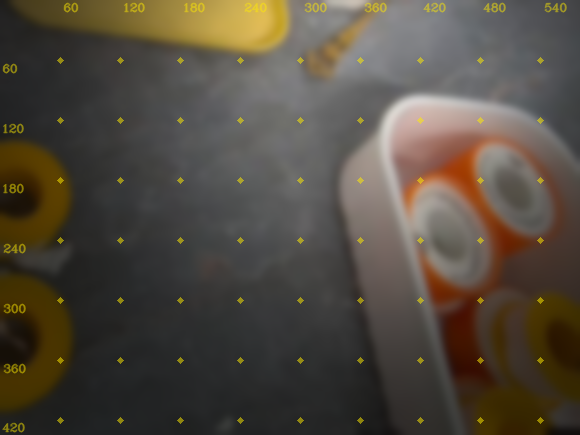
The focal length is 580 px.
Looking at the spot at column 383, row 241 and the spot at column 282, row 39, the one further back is the spot at column 282, row 39.
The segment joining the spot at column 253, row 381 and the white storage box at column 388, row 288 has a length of 95 mm.
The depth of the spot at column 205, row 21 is 420 mm.
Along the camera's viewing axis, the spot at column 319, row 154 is 438 mm out.
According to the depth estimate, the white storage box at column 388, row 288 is 381 mm from the camera.
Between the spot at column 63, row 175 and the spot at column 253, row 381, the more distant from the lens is the spot at column 253, row 381.
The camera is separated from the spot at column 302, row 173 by 424 mm.
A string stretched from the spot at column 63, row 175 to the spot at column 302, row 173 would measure 178 mm.
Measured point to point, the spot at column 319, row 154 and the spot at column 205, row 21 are 123 mm apart.
